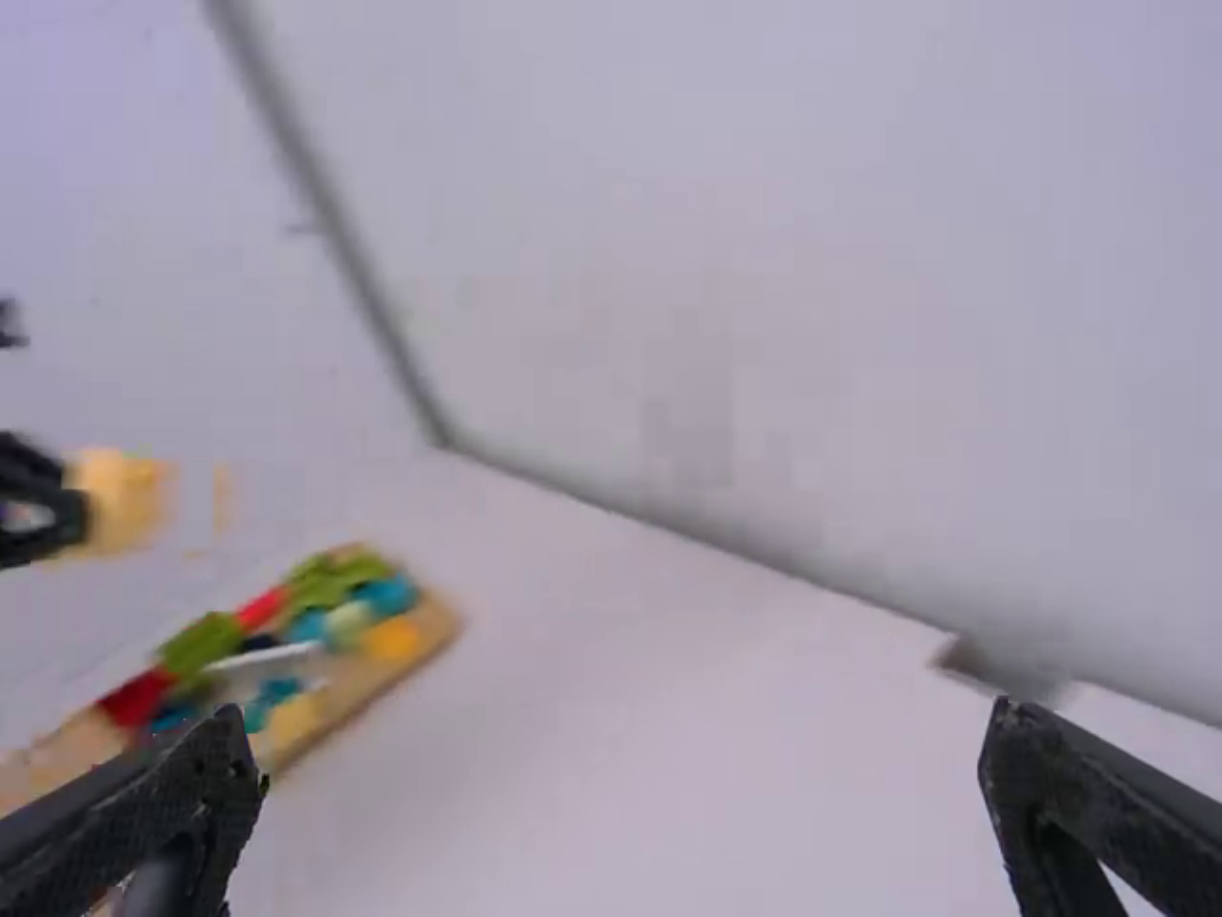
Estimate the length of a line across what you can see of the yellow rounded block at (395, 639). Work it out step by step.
Real span ≈ 4.1 cm
Edges: (366, 654), (414, 630)
Span in the image = √((414 - 366)² + (654 - 630)²) = 54 px
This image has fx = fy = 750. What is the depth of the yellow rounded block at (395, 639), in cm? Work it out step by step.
Distance from the camera = focal length · real span / span in the image = 750 · 4.1 / 54 = 56.9 cm
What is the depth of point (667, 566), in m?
0.59
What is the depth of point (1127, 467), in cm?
33.2
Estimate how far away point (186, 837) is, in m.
0.08
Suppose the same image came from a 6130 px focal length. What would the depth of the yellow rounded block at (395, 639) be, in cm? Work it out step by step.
Distance from the camera = focal length · real span / span in the image = 6130 · 4.1 / 54 = 465.4 cm
